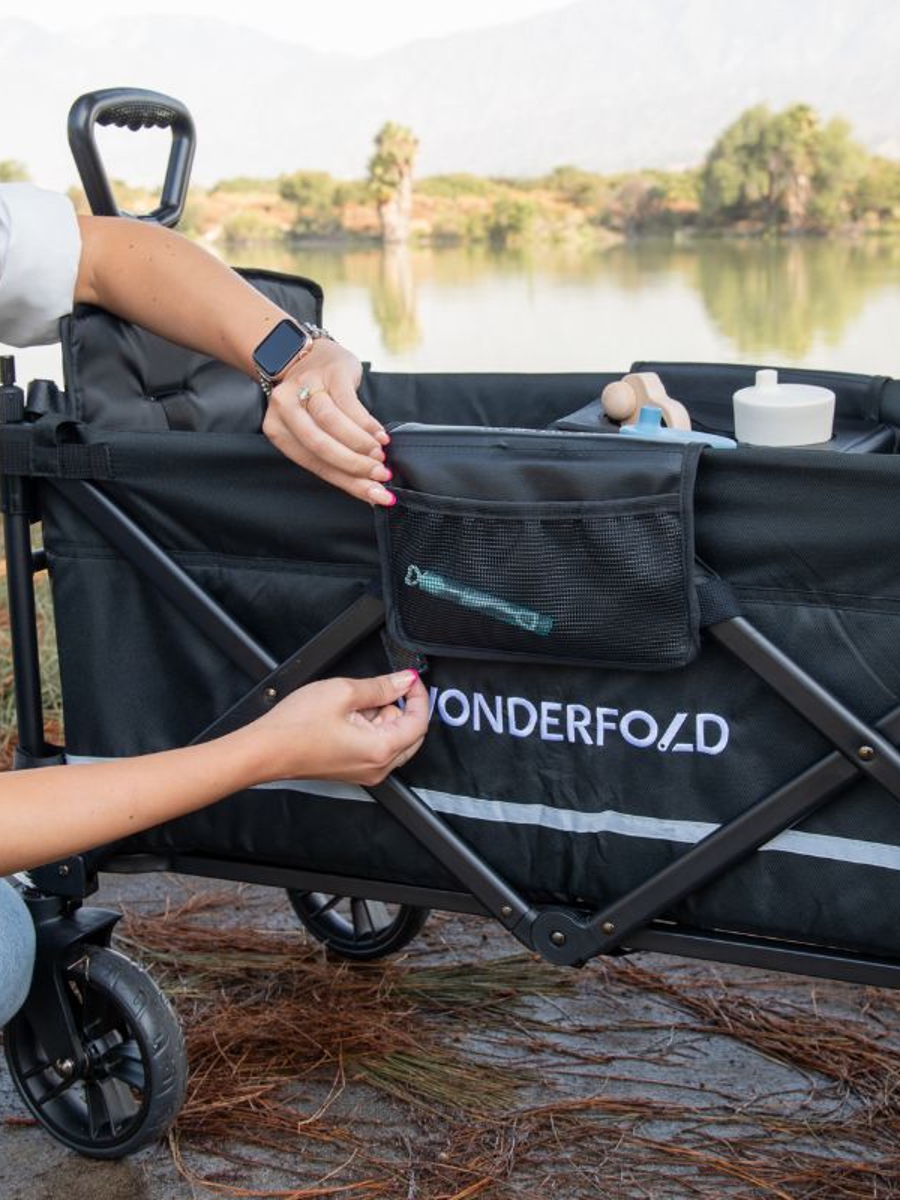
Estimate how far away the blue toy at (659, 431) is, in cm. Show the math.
Opposite edges: (620, 426), (737, 443)
True size: about 10.7 cm
Size in pixels = sqrt((737 - 620)^2 + (443 - 426)^2) = 118 px
Focal length: about 1420 px
Distance from the camera = focal length * true size / size in pixels = 1420 * 10.7 / 118 = 128.8 cm
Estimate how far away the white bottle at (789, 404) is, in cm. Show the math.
Opposite edges: (732, 405), (835, 405)
True size: about 10.0 cm
Size in pixels = 835 - 732 = 103 px
Distance from the camera = focal length * true size / size in pixels = 1420 * 10.0 / 103 = 137.9 cm
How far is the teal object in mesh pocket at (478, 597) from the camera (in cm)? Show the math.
Opposite edges: (405, 573), (552, 629)
True size: about 12.3 cm
Size in pixels = sqrt((552 - 405)^2 + (629 - 573)^2) = 157 px
Distance from the camera = focal length * true size / size in pixels = 1420 * 12.3 / 157 = 111.2 cm
